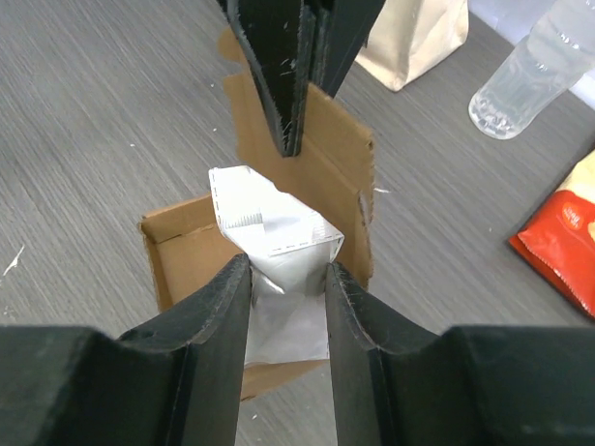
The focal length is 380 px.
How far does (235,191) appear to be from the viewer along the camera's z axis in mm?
140

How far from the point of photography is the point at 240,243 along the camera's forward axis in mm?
141

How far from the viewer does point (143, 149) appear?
1.059 ft

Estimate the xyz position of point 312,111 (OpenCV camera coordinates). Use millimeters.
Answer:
(6, -40, 137)

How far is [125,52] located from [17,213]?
188 millimetres

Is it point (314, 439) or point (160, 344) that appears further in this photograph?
point (314, 439)

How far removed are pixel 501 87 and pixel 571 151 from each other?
127 mm

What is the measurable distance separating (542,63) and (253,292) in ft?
1.126

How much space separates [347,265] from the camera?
0.160 meters

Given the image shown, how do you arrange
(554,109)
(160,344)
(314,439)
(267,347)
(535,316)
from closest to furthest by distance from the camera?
1. (160,344)
2. (267,347)
3. (314,439)
4. (535,316)
5. (554,109)

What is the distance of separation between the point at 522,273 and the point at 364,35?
0.297 metres

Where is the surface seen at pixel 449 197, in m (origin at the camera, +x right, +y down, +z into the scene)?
(0.144, -0.024, 0.360)

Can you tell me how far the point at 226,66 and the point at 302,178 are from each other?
0.261m

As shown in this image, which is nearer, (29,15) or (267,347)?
(267,347)

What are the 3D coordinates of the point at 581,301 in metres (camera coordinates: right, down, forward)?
(0.237, 0.065, 0.314)

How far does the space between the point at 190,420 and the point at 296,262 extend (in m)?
0.085

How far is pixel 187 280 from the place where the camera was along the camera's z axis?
0.813ft

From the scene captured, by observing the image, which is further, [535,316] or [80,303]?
[535,316]

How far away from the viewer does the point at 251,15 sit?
10.3cm

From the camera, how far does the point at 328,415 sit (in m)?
0.255

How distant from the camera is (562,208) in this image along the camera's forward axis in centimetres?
35.2

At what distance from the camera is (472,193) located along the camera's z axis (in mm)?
368

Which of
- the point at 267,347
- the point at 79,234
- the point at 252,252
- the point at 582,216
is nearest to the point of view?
the point at 252,252
